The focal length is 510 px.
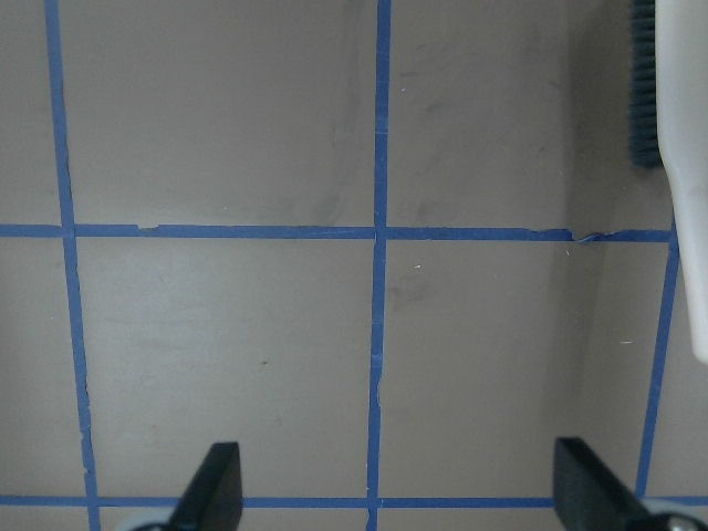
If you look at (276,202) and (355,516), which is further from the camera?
(355,516)

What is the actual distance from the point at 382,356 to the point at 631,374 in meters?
0.212

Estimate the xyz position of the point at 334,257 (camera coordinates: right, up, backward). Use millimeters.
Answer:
(-21, 4, -409)

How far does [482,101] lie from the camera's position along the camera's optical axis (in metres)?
0.387

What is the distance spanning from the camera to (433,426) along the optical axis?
1.440 feet

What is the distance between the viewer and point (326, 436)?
439 mm

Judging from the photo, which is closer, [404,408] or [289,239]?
[289,239]

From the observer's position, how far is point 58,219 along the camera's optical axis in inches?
15.71

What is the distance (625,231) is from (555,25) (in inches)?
6.60

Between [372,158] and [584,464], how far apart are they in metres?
0.300

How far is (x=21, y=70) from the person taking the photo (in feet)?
1.232

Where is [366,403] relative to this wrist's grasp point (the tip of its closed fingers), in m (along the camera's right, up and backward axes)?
(-0.006, -0.060, -0.274)

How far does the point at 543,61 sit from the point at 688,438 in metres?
0.346

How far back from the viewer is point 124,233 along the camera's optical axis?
1.320 feet

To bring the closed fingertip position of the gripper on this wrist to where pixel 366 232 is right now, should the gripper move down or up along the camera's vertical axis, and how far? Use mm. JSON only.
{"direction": "up", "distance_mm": 83}

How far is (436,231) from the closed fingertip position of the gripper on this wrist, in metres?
0.265

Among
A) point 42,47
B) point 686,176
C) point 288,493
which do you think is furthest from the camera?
point 288,493

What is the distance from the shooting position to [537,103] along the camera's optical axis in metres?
0.388

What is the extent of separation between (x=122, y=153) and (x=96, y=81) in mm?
54

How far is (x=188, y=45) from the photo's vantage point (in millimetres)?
375

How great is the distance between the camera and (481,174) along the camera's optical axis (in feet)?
1.305

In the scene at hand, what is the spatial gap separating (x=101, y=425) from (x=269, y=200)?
0.794 feet

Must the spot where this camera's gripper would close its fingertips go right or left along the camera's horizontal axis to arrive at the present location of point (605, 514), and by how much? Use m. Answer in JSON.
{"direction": "right", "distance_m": 0.044}

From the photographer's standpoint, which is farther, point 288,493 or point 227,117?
point 288,493

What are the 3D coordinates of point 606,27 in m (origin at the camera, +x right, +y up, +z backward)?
(0.182, 0.174, -0.377)

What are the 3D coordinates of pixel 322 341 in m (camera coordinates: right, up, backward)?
(-0.031, -0.065, -0.422)

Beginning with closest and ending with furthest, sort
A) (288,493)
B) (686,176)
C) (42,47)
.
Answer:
1. (686,176)
2. (42,47)
3. (288,493)
